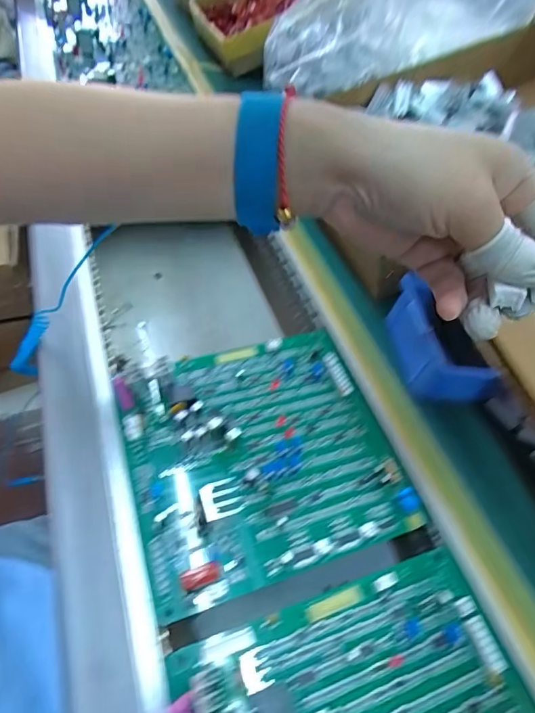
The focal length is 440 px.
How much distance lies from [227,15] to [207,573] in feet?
3.010

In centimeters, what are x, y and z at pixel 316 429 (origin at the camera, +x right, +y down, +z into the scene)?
(3.8, 5.6, 33.5)

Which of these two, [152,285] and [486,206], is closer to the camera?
[486,206]

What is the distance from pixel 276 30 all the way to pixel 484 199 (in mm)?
579

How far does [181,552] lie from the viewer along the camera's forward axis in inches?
10.71

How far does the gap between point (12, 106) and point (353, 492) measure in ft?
0.985

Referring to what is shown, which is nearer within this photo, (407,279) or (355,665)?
(355,665)

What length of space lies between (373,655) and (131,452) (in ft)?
0.641

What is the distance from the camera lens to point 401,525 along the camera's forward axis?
298mm

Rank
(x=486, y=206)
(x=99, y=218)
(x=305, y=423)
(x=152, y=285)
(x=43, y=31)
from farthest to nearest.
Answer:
(x=43, y=31) > (x=152, y=285) > (x=305, y=423) > (x=99, y=218) > (x=486, y=206)

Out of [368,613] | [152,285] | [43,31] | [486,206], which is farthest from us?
[43,31]

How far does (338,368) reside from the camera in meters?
0.372

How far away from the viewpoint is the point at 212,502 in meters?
0.289

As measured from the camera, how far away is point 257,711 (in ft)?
0.750

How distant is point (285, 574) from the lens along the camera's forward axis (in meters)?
0.272

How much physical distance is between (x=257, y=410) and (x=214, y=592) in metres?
0.130

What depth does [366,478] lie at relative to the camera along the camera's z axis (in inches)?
12.37

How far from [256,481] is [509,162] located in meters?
0.232

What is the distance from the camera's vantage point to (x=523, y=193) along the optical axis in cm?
19.6

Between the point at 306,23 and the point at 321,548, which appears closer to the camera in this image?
the point at 321,548

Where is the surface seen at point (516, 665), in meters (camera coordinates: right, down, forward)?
(0.145, 0.180, 0.254)

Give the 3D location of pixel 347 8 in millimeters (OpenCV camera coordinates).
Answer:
(107, -465, 584)

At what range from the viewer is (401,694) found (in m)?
0.241
